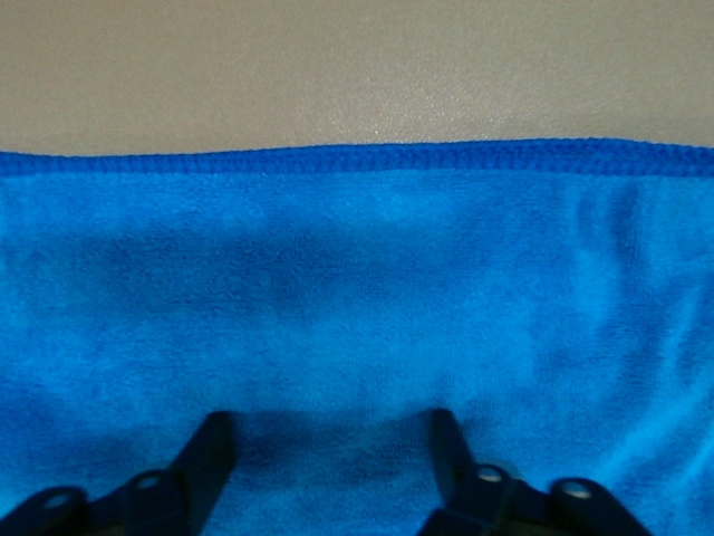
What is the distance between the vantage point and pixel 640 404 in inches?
5.53

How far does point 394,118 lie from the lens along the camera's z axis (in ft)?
0.428

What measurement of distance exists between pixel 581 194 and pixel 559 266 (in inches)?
0.91

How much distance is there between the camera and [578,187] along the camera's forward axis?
5.23 inches

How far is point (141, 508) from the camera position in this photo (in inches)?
3.86

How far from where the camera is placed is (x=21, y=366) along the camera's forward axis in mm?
138

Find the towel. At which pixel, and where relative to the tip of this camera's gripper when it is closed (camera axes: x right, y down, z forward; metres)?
(357, 313), offset (0.010, -0.046, -0.027)

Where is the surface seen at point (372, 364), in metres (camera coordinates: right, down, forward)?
(0.004, 0.031, 0.140)

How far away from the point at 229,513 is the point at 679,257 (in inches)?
6.71

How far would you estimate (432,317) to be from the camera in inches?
5.42

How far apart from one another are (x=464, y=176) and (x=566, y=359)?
0.068m

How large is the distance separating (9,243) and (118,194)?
0.123 feet

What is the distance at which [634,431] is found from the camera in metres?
0.142

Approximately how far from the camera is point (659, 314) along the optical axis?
5.39 inches

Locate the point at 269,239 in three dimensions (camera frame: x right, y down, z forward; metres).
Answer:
(-0.028, -0.009, 0.134)
